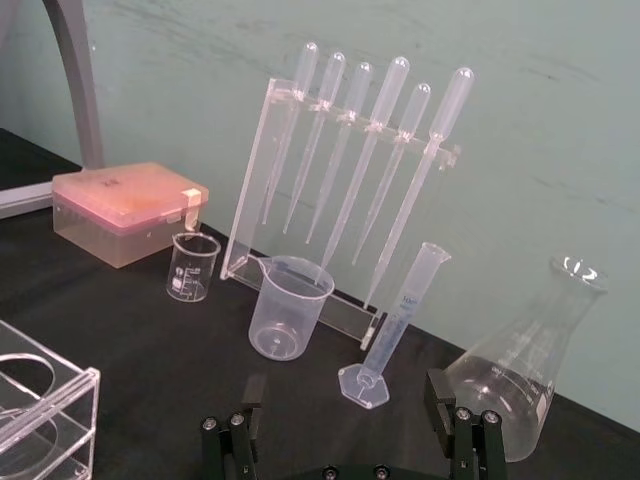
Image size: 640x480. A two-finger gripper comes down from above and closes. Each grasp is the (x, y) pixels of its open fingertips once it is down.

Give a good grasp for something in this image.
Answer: [[234, 287], [334, 322]]

